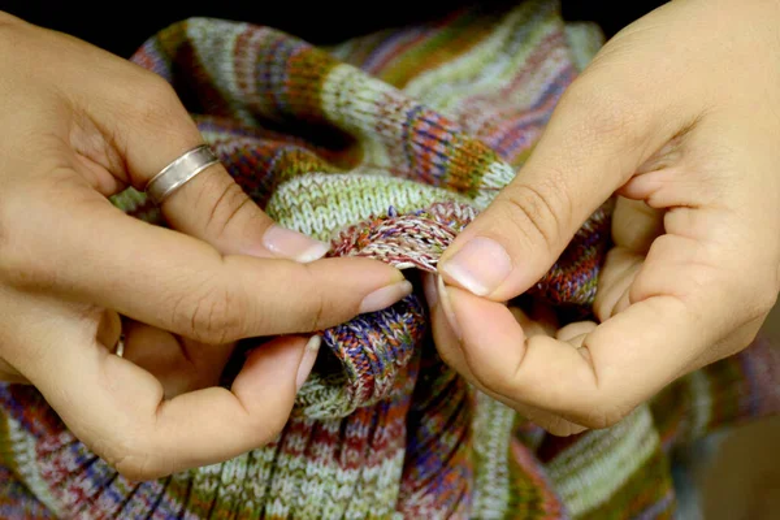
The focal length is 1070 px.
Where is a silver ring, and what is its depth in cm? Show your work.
Location: (180, 173)
Edge pixels: (147, 195), (209, 150)
Apparent size = √((209 - 147)² + (195 - 150)²) = 77 px
True size ≈ 1.9 cm
Depth = focal length · true size / apparent size = 1070 · 1.9 / 77 = 26.4 cm
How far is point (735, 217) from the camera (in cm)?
25.2
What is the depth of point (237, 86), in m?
0.32
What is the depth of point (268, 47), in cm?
30.6
